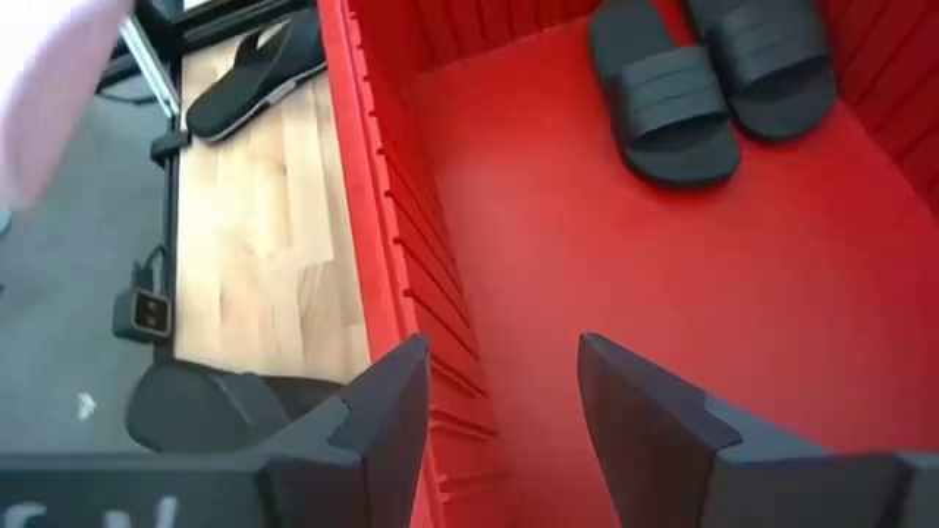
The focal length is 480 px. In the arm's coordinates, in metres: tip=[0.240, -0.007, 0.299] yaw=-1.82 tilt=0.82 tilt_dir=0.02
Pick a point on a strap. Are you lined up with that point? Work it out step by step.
Strap: pixel (663, 94)
Spot straight below the gripper: (581, 444)
Offset right in the picture: about 0.099 m
Offset up in the picture: about 0.282 m
Picture right, in the arm's axes = (cos(yaw), sin(yaw)) = (cos(-1.82), sin(-1.82)) = (-0.247, -0.969)
Picture up, in the arm's axes = (-sin(yaw), cos(yaw)) = (0.969, -0.247)
Move = offset right * picture right + offset up * picture up = 0.099 * (-0.247, -0.969) + 0.282 * (0.969, -0.247) = (0.249, -0.166) m
Goal = tip + move = (0.240, -0.007) + (0.249, -0.166) = (0.489, -0.173) m
Length of the move = sqrt(0.249^2 + (-0.166)^2) = 0.299 m
Lined up (within 0.02 m)? 0.299 >= 0.02, so no
